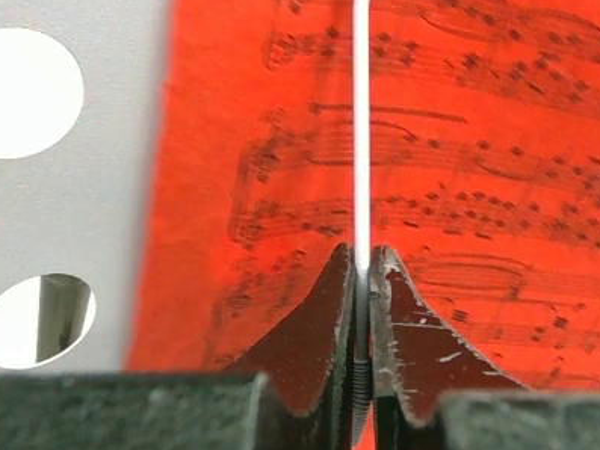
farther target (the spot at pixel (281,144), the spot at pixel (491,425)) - The spot at pixel (281,144)
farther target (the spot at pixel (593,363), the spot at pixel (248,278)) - The spot at pixel (593,363)
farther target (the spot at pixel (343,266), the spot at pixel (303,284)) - The spot at pixel (303,284)
